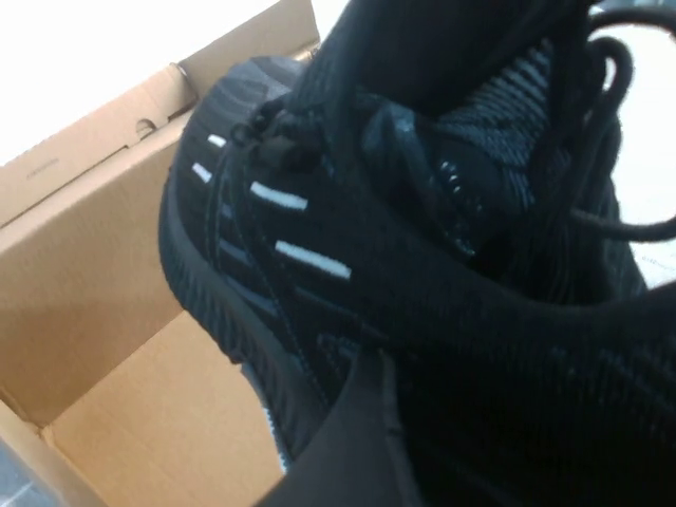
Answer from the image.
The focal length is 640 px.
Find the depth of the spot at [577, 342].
10.3 centimetres.

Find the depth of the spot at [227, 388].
41.9 centimetres.

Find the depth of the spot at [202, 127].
17.5 centimetres.

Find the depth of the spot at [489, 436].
11.4 centimetres.

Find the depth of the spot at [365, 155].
12.9 centimetres.

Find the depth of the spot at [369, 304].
12.3 centimetres.

